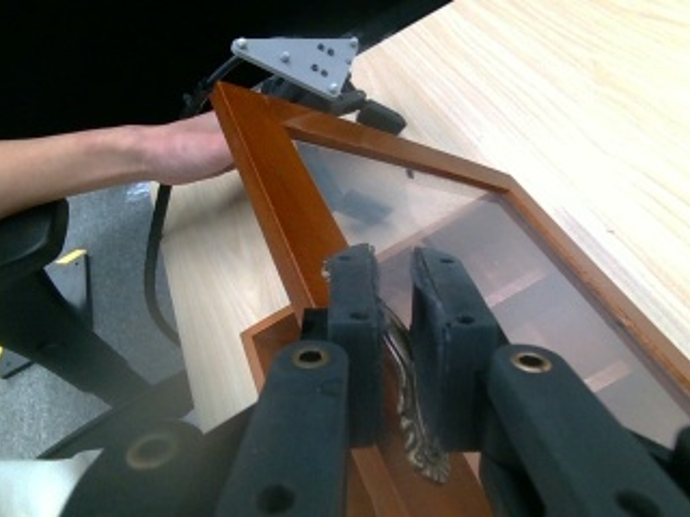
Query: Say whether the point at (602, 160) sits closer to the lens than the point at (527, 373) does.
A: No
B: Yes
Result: A
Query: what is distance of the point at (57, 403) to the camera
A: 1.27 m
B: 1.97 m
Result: A
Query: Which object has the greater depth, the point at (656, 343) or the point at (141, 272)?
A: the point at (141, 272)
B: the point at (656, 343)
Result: A
